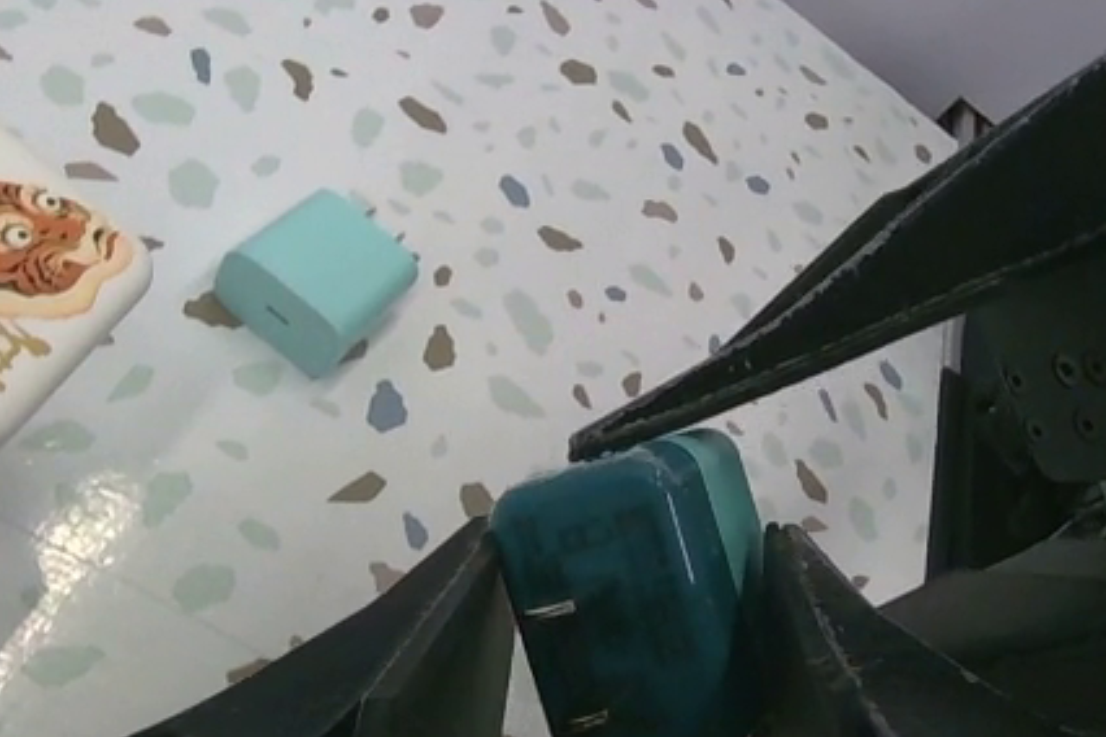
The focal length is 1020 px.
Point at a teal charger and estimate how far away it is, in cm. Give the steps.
Pixel: (318, 276)
Endpoints: (260, 335), (367, 215)
Span in pixels = sqrt((367 - 260)^2 + (335 - 215)^2) = 161 px
Actual span ≈ 4.9 cm
Depth = focal length * actual span / span in pixels = 1020 * 4.9 / 161 = 31.0 cm
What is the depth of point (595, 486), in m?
0.128
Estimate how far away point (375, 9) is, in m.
0.413
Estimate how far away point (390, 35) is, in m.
0.409
